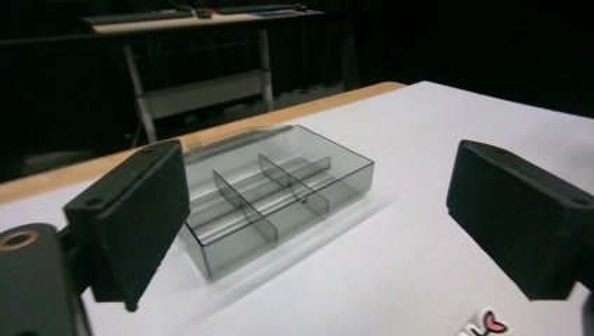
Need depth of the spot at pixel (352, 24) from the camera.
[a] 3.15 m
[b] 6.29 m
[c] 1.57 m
[c]
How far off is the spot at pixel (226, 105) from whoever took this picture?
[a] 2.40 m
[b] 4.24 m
[a]
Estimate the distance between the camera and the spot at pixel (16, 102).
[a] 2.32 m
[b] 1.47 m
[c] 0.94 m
[b]
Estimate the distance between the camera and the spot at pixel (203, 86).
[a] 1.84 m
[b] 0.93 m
[a]
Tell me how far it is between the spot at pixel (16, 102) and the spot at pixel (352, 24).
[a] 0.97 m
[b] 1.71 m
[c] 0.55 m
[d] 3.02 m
[b]
